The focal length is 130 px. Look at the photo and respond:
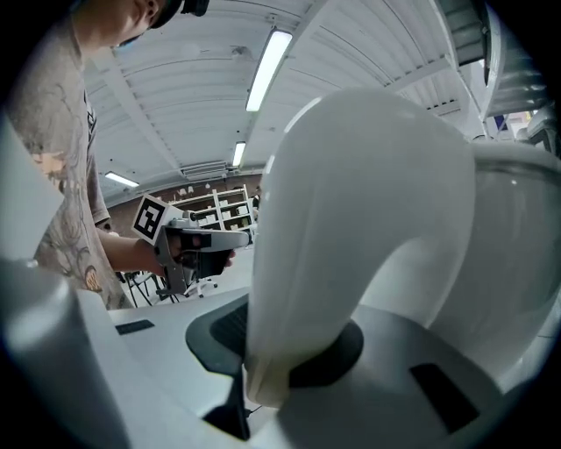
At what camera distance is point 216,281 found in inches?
81.34

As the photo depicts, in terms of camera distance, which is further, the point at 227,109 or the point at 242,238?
the point at 227,109

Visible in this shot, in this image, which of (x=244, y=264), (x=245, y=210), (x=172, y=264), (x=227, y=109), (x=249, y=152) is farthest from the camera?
(x=245, y=210)

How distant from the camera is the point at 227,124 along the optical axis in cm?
212.7

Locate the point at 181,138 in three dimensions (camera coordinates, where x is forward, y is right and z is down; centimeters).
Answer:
(204.3, -202.2, -173.2)

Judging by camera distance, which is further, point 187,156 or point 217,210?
point 217,210

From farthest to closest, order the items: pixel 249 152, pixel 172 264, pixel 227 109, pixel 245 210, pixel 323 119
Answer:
pixel 245 210 > pixel 249 152 > pixel 227 109 > pixel 172 264 > pixel 323 119

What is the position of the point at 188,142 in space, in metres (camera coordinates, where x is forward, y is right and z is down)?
(2.266, -2.002, -1.750)

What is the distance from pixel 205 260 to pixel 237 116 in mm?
2783

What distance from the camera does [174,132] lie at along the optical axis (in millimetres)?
1818

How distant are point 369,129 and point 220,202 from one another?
4.365 metres

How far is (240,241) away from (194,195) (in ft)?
14.352

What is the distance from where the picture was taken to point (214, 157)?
127.71 inches

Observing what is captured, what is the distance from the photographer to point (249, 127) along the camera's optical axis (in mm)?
2366

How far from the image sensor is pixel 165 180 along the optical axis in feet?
10.481

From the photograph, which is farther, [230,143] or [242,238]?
[230,143]

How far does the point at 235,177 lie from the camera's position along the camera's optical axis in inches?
161.43

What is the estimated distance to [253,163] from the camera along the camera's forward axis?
13.771ft

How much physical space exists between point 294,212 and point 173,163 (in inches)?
158.86

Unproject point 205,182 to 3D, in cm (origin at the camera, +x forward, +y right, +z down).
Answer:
(374.5, -238.3, -127.1)

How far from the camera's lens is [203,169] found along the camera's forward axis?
343.8cm

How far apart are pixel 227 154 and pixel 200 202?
5.368 feet

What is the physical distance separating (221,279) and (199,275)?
233.7cm
